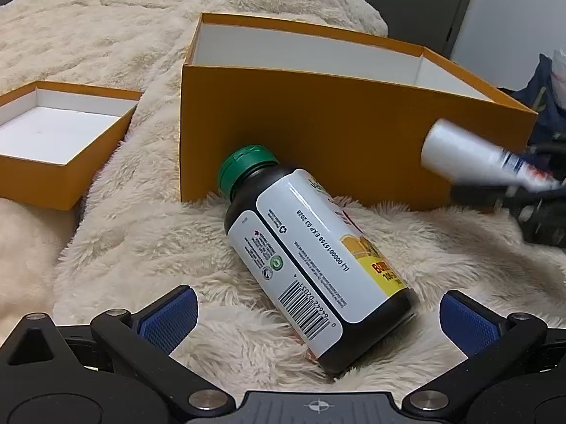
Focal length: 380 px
- Subtracting the camera distance of the shallow orange lid from that of the dark vitamin bottle located at (x=311, y=254), is the result positive or negative? Return JSON.
- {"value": "negative"}
- Once the picture is rotated 180 degrees, which would have the smaller top-origin y pixel value, the shallow orange lid or the dark vitamin bottle located at (x=311, y=254)? Return JSON.
- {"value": "the dark vitamin bottle"}
- To guard the shallow orange lid against a sideways collision with the dark vitamin bottle located at (x=311, y=254), on which side of the shallow orange lid should a bumper go, right or left? Return JSON.
- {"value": "right"}
- If you set aside whichever of the dark vitamin bottle located at (x=311, y=254) and the shallow orange lid is farther from the camera, is the dark vitamin bottle located at (x=311, y=254) what remains? Return JSON.
- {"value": "yes"}
- If this photo were rotated a quarter turn counterclockwise, would the shallow orange lid end up below or above the dark vitamin bottle located at (x=311, y=254)? Return JSON.
- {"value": "below"}
